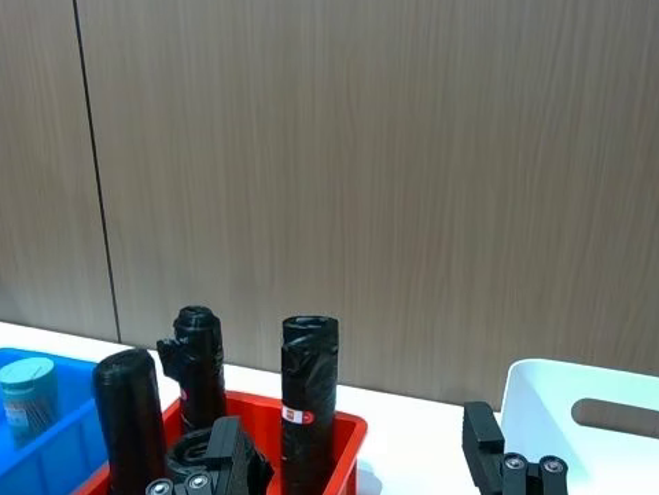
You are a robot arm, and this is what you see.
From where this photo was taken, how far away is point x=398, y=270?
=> around 593 mm
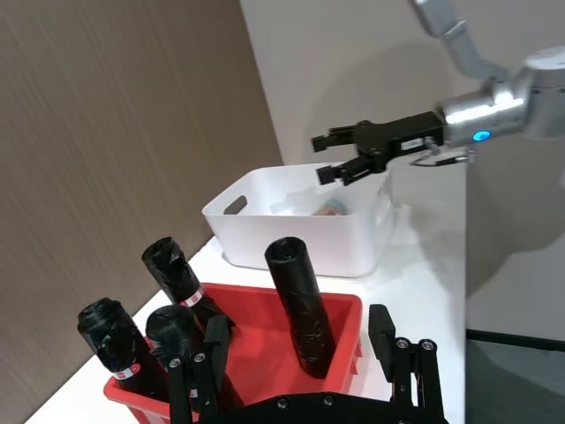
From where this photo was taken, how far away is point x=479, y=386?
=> around 1006 mm
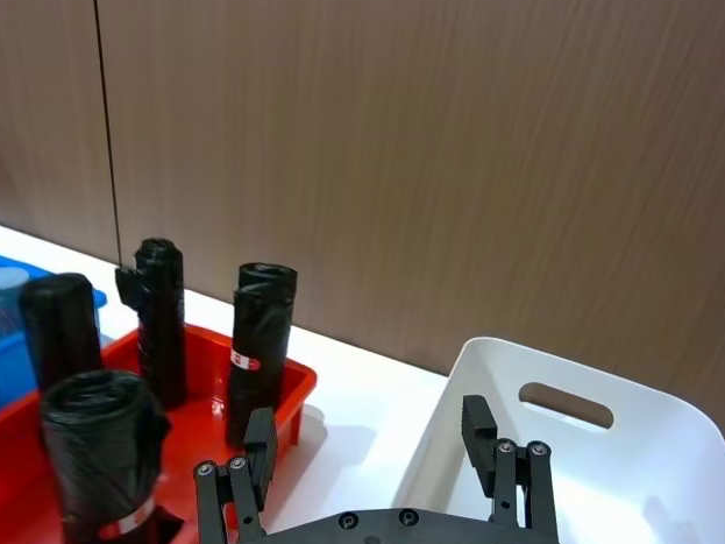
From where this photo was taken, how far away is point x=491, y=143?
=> around 441 mm
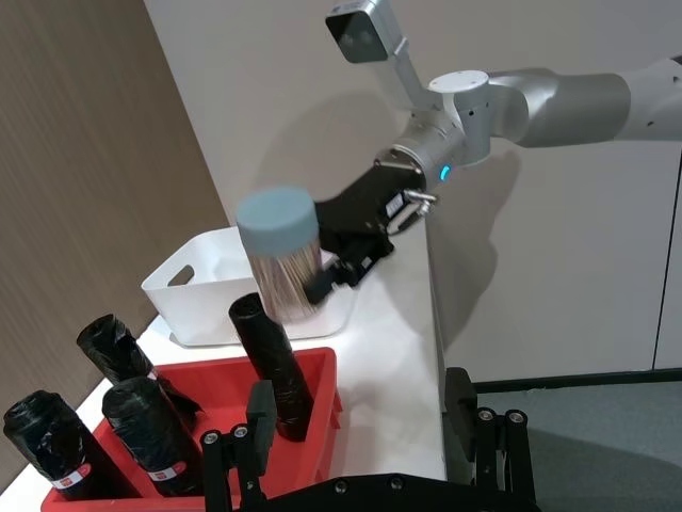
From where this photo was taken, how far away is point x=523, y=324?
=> around 1144 mm
